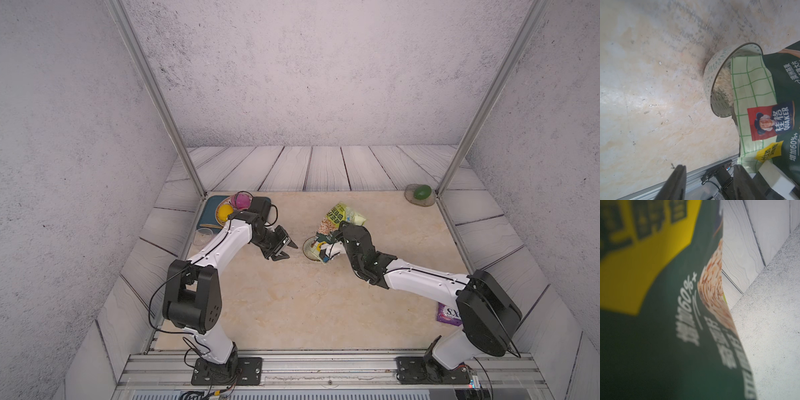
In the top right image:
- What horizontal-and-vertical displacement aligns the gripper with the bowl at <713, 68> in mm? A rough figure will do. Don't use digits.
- ten millimetres right, fifty-five millimetres up
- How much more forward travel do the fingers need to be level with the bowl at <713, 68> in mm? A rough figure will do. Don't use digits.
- eighty-eight millimetres
